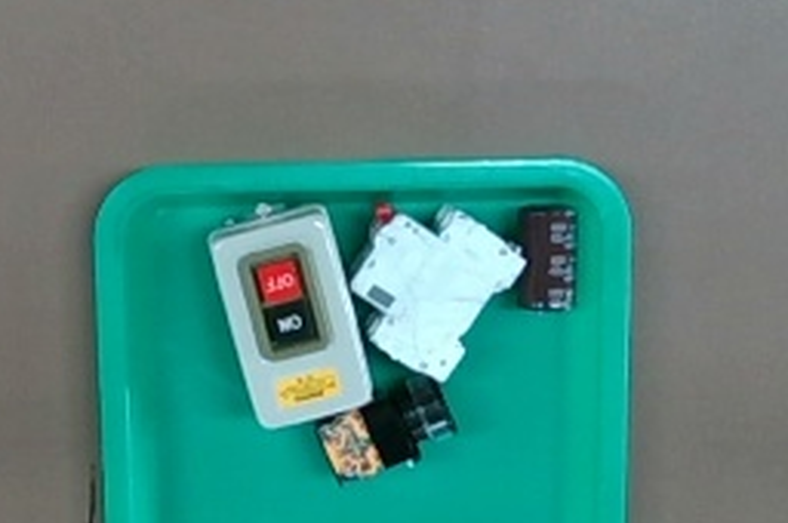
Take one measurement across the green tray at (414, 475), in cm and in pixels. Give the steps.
True size ≈ 26.4 cm
Edges: (106, 481), (623, 472)
Size in the image = √((623 − 106)² + (481 − 472)²) = 517 px
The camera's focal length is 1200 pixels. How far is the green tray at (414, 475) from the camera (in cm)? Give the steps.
Distance = focal length × true size / size in the image = 1200 × 26.4 / 517 = 61.3 cm
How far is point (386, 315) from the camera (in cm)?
58.5
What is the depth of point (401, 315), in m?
0.585
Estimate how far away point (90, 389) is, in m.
0.620
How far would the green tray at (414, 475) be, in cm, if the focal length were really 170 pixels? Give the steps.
Distance = focal length × true size / size in the image = 170 × 26.4 / 517 = 8.7 cm
